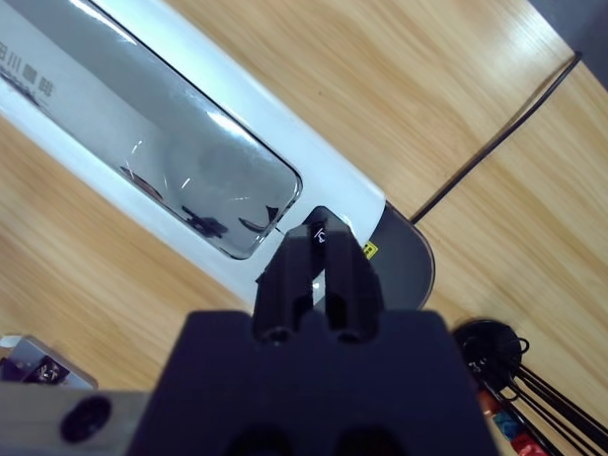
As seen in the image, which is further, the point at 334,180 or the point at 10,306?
the point at 10,306

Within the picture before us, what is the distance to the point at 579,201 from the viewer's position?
361 mm

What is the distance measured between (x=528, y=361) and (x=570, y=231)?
0.604 feet

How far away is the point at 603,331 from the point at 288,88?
1.751ft

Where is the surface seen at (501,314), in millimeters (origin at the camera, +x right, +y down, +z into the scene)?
(262, 114, 374)

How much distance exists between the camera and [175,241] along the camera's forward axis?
14.5 cm

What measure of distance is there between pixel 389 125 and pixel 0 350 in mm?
555

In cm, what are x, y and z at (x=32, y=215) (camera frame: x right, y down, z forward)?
(-31.6, -1.4, 34.5)

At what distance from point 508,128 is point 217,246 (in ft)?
1.222

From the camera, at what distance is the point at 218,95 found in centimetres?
13.3

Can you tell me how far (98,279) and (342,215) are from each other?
13.75 inches

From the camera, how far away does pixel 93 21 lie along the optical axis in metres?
0.126

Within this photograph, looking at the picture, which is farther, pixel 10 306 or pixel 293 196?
pixel 10 306

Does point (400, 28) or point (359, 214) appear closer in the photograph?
point (359, 214)

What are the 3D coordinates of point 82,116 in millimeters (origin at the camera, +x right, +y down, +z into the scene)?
(-95, -47, 129)

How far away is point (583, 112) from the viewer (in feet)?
1.146

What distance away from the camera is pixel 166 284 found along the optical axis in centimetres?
35.8

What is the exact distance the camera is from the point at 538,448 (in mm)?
245

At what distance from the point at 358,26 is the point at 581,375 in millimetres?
554

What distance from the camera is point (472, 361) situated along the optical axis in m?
0.363

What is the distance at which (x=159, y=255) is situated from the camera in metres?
0.354
